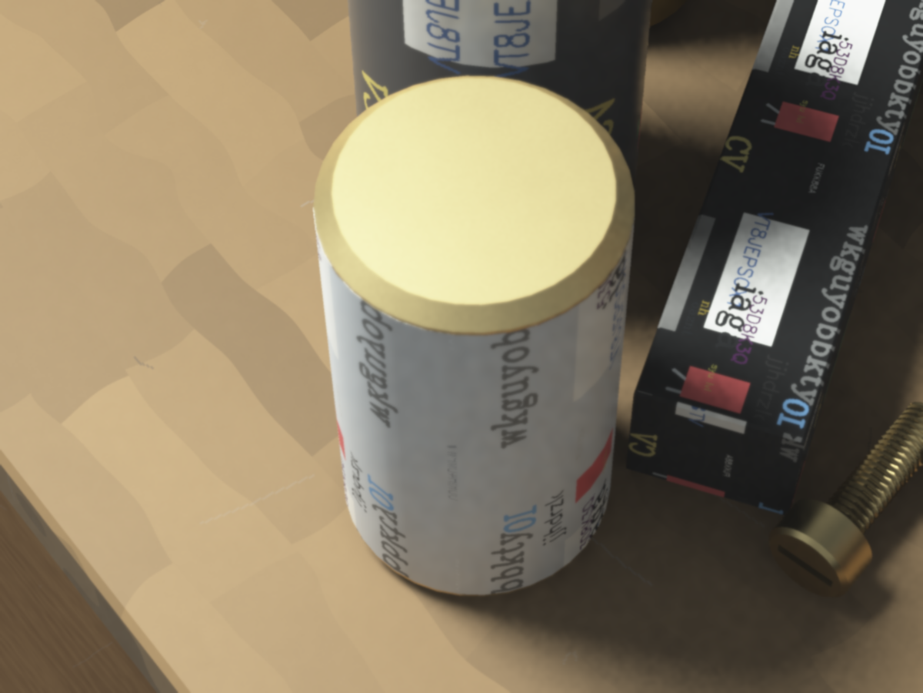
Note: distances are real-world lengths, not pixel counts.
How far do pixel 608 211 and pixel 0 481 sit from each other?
0.683ft

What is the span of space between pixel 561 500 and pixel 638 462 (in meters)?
0.05

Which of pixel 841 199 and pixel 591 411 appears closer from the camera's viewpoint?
pixel 591 411

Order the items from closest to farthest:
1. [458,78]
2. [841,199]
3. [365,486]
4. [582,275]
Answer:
[582,275] → [458,78] → [365,486] → [841,199]

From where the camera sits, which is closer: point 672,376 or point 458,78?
point 458,78

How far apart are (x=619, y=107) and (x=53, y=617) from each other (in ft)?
3.48

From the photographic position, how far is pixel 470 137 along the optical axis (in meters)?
0.46

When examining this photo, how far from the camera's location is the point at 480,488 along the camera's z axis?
1.597ft

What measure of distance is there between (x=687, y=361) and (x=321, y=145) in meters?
0.14

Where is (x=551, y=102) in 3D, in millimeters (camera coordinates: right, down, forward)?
(19, -51, 462)

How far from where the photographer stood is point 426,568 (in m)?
0.52

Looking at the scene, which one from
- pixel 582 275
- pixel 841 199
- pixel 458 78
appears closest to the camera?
pixel 582 275

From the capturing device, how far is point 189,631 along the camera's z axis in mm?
531

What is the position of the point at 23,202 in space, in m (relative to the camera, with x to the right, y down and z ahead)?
(-0.120, -0.039, 0.602)

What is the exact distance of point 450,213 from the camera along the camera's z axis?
446mm

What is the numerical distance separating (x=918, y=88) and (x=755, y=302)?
106 mm

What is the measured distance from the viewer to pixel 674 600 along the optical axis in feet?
1.75

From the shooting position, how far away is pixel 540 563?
0.52 m

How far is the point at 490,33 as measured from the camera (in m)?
0.49

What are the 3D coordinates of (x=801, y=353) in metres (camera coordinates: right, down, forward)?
(0.082, 0.002, 0.529)

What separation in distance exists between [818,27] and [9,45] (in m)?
0.23

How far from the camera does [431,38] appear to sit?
496mm
